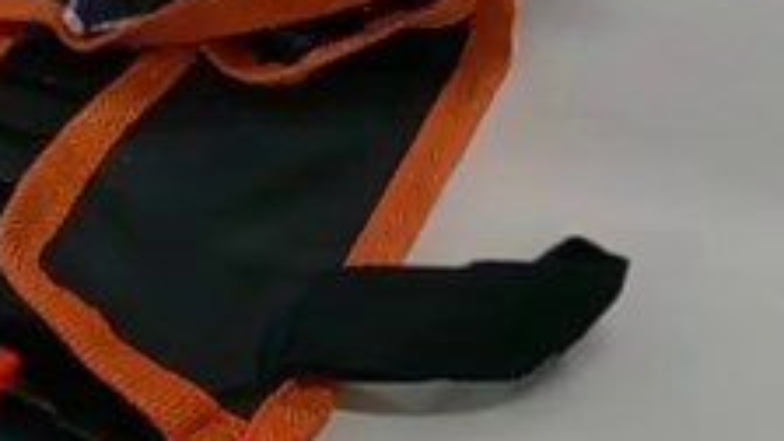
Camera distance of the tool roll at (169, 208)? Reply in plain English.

The camera is 24.0 cm from the tool roll at (169, 208).

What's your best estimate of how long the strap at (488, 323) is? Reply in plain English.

5.5 cm or so.

